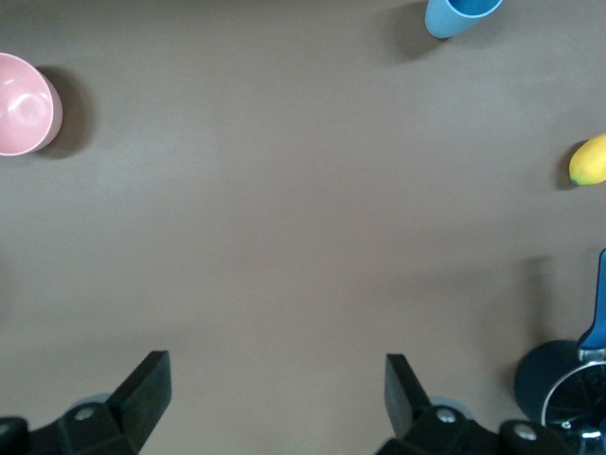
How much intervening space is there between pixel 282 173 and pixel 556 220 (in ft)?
1.444

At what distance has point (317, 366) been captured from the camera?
0.611m

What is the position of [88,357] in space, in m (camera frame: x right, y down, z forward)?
(-0.363, 0.216, 0.608)

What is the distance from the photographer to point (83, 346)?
1.986ft

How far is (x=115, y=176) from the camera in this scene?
22.28 inches

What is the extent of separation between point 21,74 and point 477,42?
66.2 cm

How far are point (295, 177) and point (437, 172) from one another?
22.0 centimetres

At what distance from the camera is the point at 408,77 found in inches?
21.52

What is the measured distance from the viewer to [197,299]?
59.3 centimetres

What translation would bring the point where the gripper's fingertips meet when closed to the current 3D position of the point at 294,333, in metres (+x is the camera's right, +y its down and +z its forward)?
(-0.006, 0.111, 0.439)

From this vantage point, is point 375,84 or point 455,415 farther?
point 375,84

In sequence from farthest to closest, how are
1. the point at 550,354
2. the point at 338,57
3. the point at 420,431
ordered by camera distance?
the point at 550,354 > the point at 338,57 > the point at 420,431

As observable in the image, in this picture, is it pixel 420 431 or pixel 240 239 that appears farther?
pixel 240 239

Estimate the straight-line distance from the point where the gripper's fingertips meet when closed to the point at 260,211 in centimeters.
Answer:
42.2

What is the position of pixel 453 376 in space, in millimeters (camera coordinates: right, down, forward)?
(249, 250, 615)

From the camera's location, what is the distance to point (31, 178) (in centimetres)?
56.6

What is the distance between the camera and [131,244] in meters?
0.580

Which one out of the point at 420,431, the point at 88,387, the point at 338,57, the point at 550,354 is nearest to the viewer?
the point at 420,431

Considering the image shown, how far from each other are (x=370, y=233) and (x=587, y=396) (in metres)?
0.423

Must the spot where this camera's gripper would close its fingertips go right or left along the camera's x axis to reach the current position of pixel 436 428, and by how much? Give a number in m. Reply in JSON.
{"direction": "right", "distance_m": 0.047}

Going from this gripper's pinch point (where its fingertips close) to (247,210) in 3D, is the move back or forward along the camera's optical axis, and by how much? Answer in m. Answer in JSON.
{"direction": "forward", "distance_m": 0.408}

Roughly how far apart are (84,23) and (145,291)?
1.357ft

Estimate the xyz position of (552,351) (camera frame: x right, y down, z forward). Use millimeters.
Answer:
(397, 196, 583)

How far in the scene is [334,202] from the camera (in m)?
0.572

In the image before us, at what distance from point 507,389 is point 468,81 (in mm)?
510

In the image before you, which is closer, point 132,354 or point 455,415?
point 455,415

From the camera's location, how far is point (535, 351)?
1.983 feet
